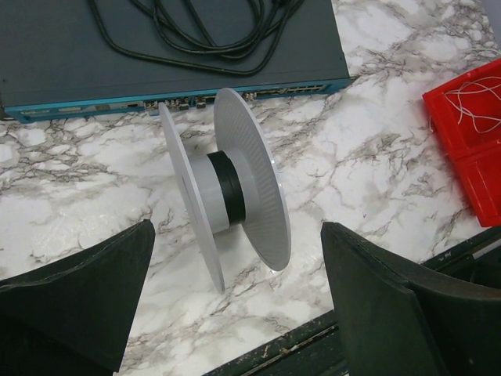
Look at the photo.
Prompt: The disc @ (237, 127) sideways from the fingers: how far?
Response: About 8 millimetres to the left.

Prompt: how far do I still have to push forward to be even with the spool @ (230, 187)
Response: The spool @ (230, 187): 107 millimetres.

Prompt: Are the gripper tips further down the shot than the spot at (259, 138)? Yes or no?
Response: Yes.

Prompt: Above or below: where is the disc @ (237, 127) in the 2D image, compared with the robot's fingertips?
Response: The disc @ (237, 127) appears above the robot's fingertips in the 2D image.

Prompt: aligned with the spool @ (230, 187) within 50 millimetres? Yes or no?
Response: no

